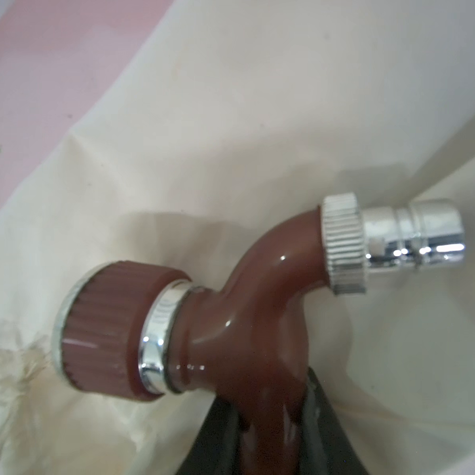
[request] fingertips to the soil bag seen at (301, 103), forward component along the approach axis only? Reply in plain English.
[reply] Counting only the direction the gripper points, the soil bag seen at (301, 103) is ahead of the jaw tips by 5.2 cm.
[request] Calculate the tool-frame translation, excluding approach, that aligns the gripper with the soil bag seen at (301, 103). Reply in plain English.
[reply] The in-plane displacement from the gripper axis to the soil bag seen at (301, 103) amounts to 1.3 cm right and 8.3 cm up.
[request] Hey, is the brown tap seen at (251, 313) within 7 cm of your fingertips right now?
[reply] Yep
